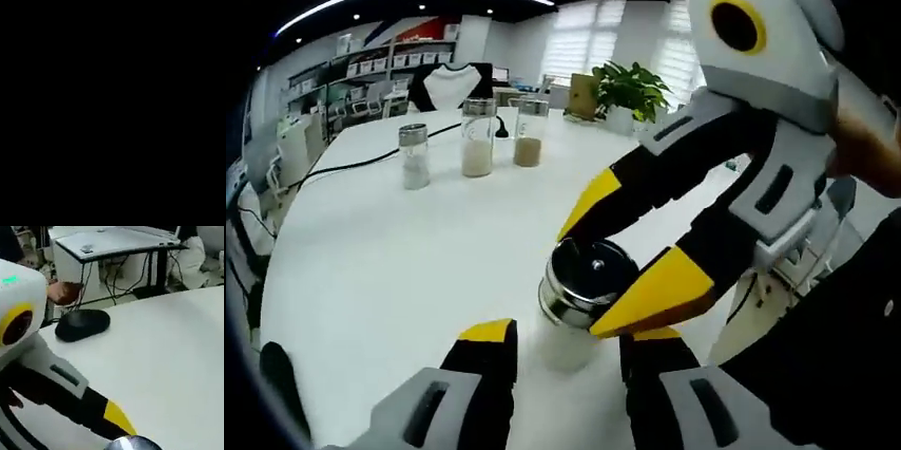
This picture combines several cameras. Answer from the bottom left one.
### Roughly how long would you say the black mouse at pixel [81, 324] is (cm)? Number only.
10.0

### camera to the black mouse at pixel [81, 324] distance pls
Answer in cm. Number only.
32.1

